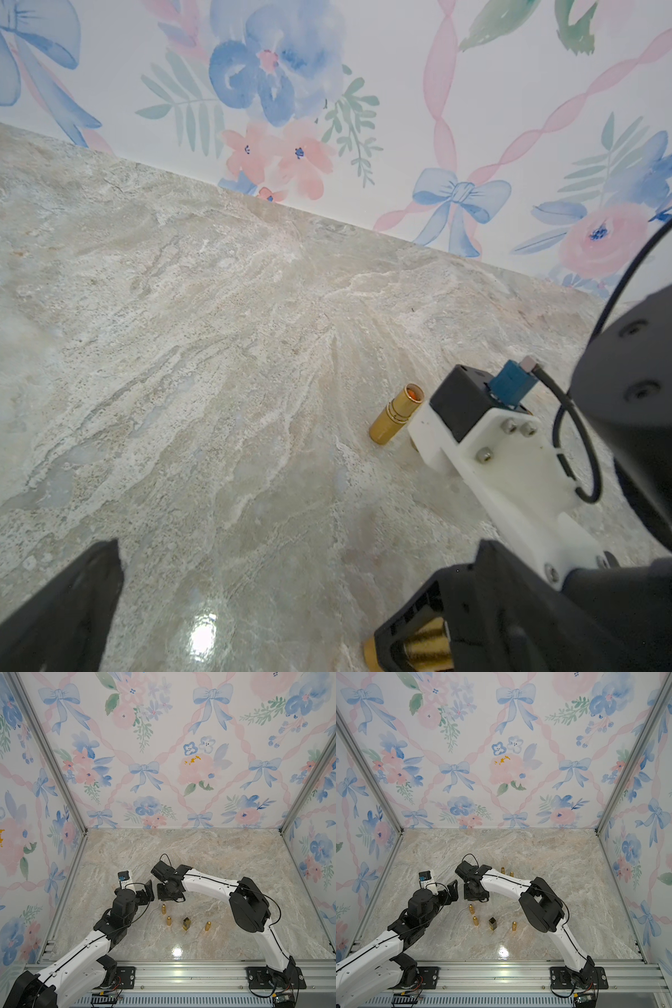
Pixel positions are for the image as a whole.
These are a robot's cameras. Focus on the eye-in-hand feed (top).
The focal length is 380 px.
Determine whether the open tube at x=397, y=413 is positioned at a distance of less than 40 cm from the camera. Yes.
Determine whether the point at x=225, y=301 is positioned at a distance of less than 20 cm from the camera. No.
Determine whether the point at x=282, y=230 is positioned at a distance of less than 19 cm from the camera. No.
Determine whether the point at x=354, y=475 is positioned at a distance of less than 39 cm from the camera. Yes.
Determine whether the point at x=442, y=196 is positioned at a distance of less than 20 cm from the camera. No.
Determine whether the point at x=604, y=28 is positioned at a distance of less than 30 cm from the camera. No.
